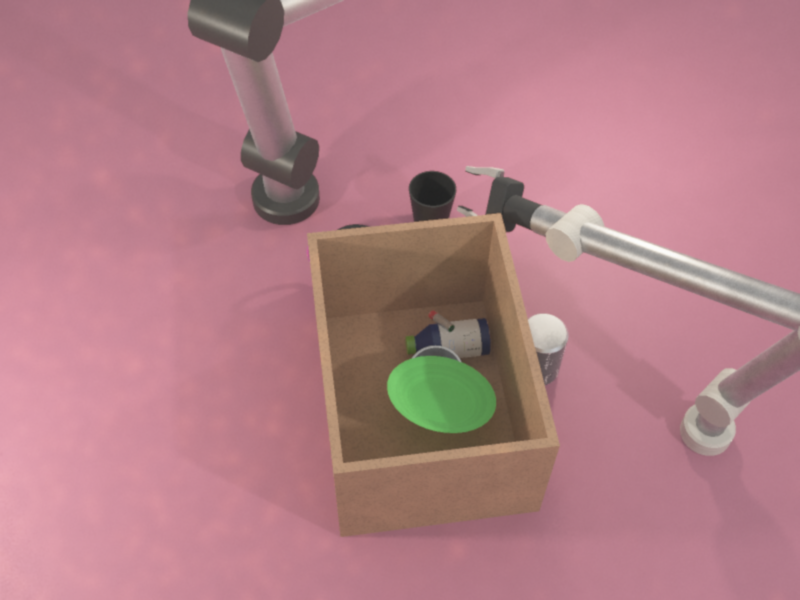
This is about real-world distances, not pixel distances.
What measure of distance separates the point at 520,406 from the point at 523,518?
0.168 metres

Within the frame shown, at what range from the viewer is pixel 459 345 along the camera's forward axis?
1.606 meters

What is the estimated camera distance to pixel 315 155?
175.1 centimetres

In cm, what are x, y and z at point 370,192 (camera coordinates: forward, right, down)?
(185.6, -5.5, -19.9)

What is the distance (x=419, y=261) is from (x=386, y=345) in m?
0.161

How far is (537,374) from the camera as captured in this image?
1383 millimetres

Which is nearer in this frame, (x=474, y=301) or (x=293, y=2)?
(x=293, y=2)

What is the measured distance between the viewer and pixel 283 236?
5.892 ft

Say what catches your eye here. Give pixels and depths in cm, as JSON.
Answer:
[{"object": "bottle", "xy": [457, 340], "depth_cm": 160.5}]

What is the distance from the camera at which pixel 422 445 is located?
5.118 feet

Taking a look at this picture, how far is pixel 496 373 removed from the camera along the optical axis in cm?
163.5

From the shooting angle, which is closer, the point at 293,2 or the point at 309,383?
the point at 293,2

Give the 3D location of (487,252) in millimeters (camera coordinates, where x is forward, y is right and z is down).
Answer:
(1603, 140, -76)

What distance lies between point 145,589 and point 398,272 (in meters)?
0.611

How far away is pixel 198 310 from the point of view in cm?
170.3

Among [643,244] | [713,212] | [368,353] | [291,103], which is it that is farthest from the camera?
[291,103]

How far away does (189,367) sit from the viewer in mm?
1639

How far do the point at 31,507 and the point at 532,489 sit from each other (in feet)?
2.445
